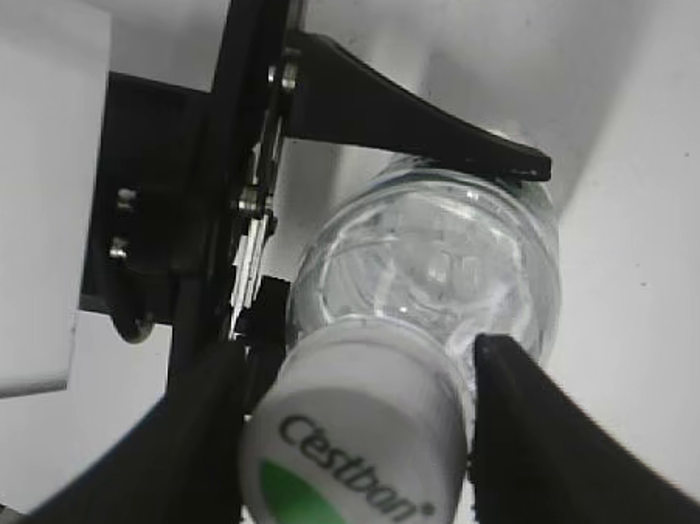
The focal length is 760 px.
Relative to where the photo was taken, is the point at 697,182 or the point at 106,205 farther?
the point at 697,182

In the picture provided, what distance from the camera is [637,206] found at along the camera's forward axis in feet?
0.827

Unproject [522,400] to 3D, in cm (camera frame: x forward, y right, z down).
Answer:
(9.5, 2.2, 1.7)

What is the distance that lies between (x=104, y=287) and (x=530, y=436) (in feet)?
0.423

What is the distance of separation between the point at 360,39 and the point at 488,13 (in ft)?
0.144

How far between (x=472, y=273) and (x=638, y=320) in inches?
5.23

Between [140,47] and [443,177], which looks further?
[140,47]

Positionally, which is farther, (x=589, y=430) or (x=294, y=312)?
(x=294, y=312)

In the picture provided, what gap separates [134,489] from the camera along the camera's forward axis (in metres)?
0.080

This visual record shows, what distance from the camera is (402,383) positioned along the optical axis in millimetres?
105

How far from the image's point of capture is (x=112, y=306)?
0.193 metres

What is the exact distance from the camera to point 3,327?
0.434 ft

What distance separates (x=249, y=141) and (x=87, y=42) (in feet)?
0.248

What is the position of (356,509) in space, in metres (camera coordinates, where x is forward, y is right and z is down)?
(0.104, 0.001, 0.033)

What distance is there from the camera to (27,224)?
12.8cm

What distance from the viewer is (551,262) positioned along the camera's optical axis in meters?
0.176

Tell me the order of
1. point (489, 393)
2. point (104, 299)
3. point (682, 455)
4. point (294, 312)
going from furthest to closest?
point (682, 455)
point (104, 299)
point (294, 312)
point (489, 393)

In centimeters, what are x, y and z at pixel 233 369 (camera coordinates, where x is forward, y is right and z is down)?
(10.7, -1.6, 1.5)

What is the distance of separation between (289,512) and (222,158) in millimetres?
102

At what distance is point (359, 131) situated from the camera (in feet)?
0.625

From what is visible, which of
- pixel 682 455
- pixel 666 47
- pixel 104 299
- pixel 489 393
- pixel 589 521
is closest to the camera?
pixel 589 521

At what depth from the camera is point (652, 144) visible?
9.65 inches

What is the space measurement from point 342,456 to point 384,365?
14 mm
